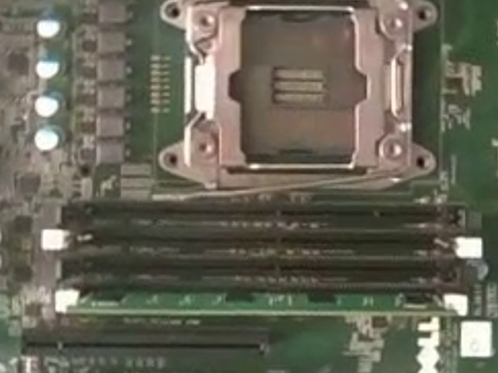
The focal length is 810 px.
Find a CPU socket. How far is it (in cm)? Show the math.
Pixel: (298, 68)
Edge pixels: (185, 84), (410, 84)
Apparent size = 410 − 185 = 225 px
Physical size ≈ 8.4 cm
Depth = focal length × physical size / apparent size = 810 × 8.4 / 225 = 30.2 cm
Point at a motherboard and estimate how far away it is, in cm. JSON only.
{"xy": [244, 97], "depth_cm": 30.2}
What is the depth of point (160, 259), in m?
0.302
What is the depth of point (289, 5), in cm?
30.4
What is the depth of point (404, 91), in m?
0.302
